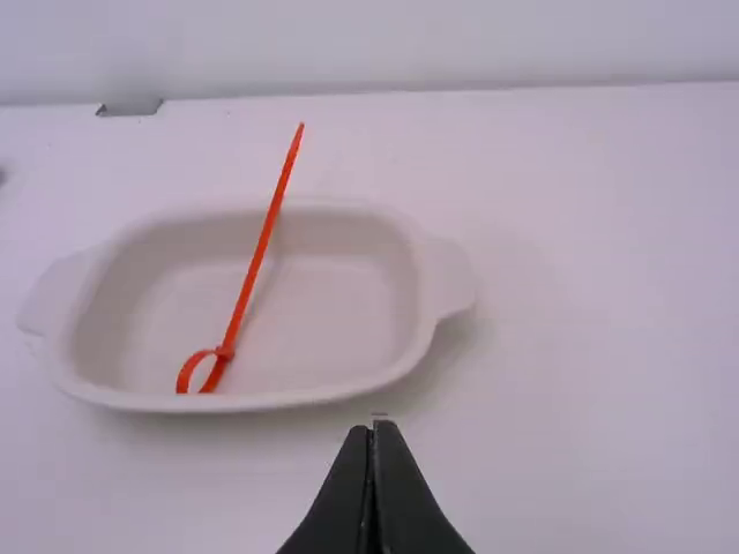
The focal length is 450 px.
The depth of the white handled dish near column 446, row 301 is 241 millimeters.
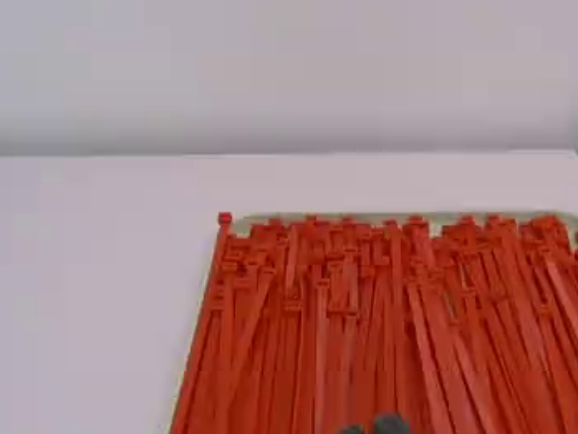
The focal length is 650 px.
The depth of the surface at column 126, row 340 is 380 millimeters.
